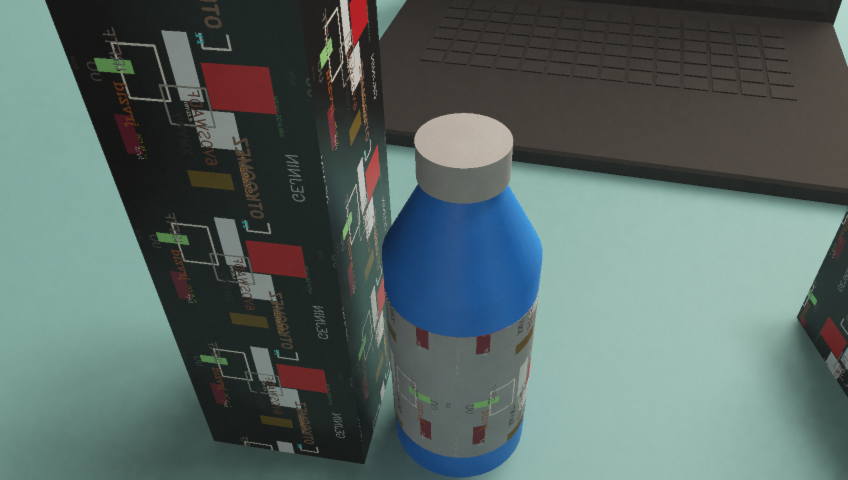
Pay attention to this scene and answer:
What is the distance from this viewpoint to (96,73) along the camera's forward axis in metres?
0.192

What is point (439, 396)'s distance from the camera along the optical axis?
0.261 metres

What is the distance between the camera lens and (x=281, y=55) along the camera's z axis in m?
0.178

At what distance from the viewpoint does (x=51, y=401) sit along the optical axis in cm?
32.9

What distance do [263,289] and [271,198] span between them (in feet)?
0.133

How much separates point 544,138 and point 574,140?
19 millimetres

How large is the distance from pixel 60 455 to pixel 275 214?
176 millimetres

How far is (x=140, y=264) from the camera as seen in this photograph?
0.396 m

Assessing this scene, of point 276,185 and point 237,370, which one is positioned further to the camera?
point 237,370

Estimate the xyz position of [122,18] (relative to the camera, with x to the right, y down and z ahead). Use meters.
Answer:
(-0.075, -0.055, 0.180)

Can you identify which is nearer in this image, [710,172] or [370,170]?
[370,170]

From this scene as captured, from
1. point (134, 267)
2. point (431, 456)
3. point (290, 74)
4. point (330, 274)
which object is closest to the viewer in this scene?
point (290, 74)

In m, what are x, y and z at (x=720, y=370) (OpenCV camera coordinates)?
(0.137, 0.060, 0.333)

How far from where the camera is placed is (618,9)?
59.9cm

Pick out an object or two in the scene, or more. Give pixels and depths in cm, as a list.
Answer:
- bottle (461, 300): 22.7 cm

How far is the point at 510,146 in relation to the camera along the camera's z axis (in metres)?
0.215

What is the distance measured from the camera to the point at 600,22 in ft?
1.899
